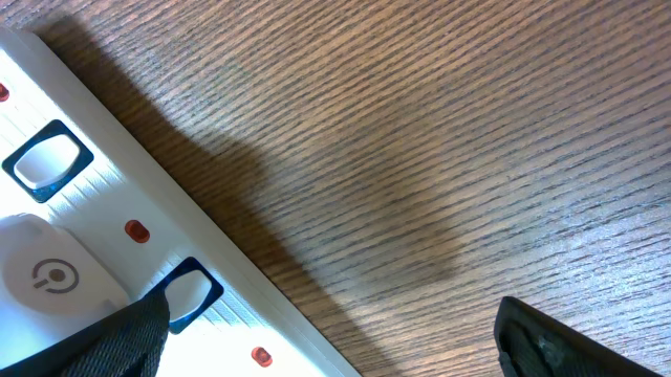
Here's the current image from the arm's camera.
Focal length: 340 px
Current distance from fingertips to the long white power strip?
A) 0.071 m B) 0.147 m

A)

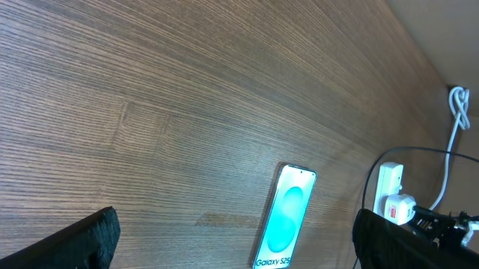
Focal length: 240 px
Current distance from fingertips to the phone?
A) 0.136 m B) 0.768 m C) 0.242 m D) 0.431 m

C)

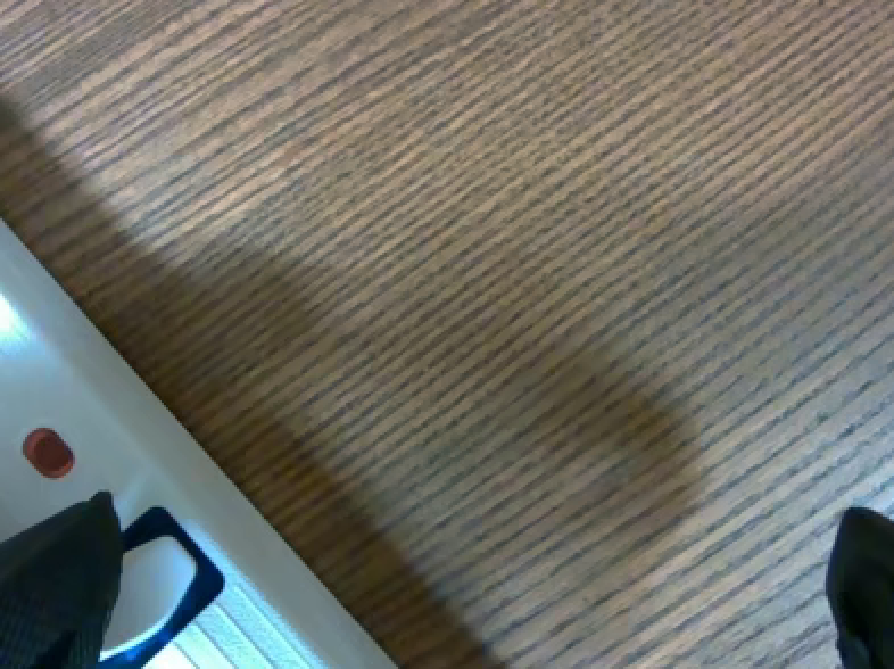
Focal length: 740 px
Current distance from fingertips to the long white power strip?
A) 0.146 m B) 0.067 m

B)

